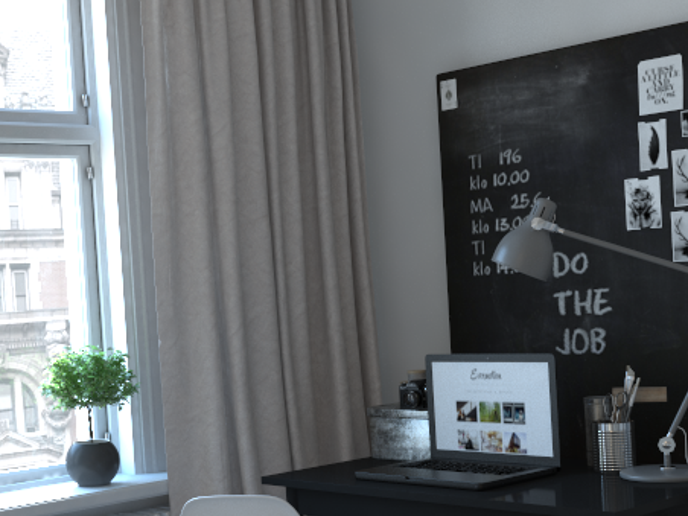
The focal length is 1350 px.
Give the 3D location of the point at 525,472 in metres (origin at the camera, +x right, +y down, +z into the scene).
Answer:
(0.46, 0.54, 3.44)

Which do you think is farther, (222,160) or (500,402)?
(222,160)

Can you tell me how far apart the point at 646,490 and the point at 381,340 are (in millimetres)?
1442

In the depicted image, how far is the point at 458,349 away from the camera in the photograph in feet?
13.7

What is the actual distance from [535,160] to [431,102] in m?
0.49

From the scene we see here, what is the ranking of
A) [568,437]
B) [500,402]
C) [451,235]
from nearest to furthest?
[500,402] → [568,437] → [451,235]

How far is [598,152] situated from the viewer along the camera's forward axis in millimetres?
3809

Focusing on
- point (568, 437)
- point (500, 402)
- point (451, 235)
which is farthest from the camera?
point (451, 235)

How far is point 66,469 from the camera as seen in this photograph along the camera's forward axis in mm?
3932

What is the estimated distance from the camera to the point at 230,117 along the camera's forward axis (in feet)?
13.0

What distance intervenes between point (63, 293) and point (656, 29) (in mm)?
1832

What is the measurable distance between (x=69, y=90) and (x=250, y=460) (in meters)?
1.24

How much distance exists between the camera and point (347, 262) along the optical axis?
14.1 feet

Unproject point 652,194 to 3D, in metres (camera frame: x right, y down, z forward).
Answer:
(0.82, -0.17, 3.69)

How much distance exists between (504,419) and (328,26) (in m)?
1.45

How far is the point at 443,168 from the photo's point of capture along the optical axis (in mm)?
4207

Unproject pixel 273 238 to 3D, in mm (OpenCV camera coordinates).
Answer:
(-216, -59, 4103)

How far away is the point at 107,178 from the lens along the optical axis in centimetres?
403

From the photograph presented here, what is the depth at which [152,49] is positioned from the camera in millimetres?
3845

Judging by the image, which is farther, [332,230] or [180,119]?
[332,230]

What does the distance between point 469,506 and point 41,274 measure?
58.8 inches

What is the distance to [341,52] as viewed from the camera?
14.3ft
